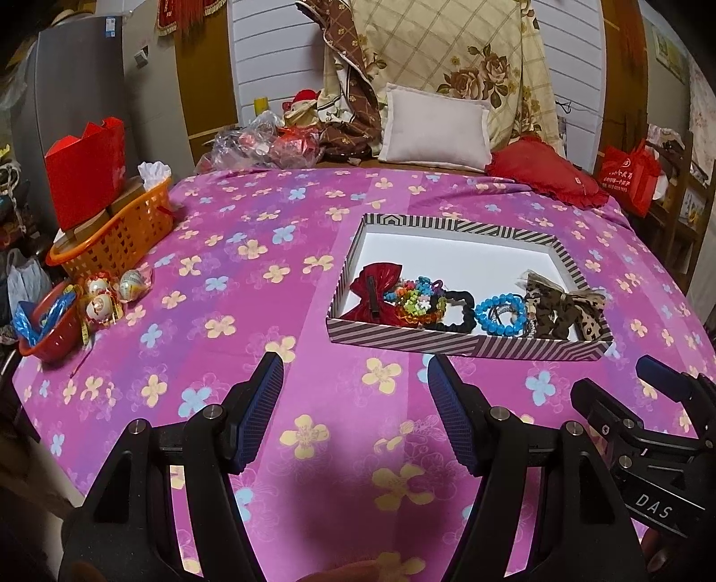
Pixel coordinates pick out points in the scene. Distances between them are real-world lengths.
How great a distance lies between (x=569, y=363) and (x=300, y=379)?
29.6 cm

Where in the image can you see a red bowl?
(45, 335)

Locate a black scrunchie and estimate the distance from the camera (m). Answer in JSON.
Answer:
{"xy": [462, 309], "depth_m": 0.307}

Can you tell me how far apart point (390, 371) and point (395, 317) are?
0.06 meters

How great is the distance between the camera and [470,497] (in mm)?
157

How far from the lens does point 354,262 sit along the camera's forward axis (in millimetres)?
365

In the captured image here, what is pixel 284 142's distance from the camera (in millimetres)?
846

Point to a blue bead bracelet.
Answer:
(498, 315)

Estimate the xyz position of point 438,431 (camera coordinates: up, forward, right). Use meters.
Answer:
(-0.117, 0.205, 0.071)

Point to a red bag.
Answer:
[87,172]

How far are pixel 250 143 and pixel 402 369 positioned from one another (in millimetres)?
979

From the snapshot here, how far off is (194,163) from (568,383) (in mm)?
1688

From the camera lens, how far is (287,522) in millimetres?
150

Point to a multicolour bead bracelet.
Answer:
(415,300)

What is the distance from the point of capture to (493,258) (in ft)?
1.24

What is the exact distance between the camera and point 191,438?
6.1 cm

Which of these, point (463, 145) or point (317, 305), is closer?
point (317, 305)

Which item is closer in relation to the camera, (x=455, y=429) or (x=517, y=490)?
(x=517, y=490)

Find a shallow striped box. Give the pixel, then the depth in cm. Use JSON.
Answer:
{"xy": [465, 346], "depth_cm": 24.5}

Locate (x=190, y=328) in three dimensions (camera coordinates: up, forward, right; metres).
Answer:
(-0.045, 0.303, -0.206)

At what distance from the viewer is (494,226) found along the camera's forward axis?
0.39 metres

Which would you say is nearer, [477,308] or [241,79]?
[477,308]

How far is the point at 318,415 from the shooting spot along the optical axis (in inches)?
8.78
